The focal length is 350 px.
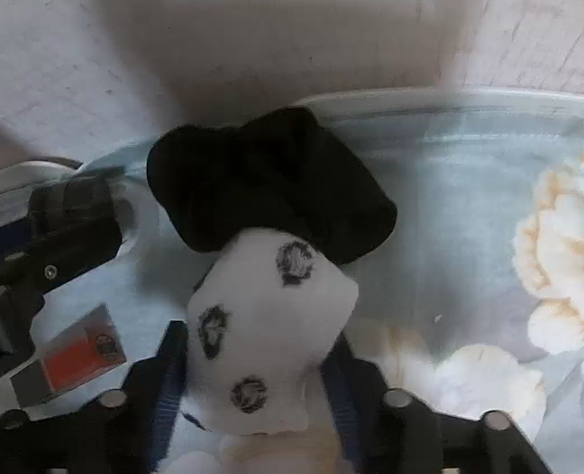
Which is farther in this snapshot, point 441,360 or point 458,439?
point 441,360

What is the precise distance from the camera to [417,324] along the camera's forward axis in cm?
12.8

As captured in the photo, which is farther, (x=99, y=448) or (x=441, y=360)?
(x=441, y=360)

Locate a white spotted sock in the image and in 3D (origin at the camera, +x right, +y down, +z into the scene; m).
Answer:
(269, 339), at (-0.006, 0.028, 0.095)

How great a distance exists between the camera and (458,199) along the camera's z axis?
0.128 metres

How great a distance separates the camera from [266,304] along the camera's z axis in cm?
9.4

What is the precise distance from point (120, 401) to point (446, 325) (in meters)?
0.117

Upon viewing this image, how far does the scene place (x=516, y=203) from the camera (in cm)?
12.5

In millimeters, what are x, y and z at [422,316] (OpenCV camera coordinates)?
(51, 31, 128)

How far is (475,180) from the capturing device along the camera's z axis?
0.128 meters

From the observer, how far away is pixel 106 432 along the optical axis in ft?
0.187

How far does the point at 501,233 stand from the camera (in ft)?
0.409

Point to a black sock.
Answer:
[274,187]

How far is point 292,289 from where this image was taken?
0.095 meters

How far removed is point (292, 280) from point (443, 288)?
0.221 feet

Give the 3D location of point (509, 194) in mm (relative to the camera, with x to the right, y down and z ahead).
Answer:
(92, -17, 126)

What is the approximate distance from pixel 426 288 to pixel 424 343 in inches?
0.87

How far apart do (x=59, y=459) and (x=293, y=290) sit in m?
0.074
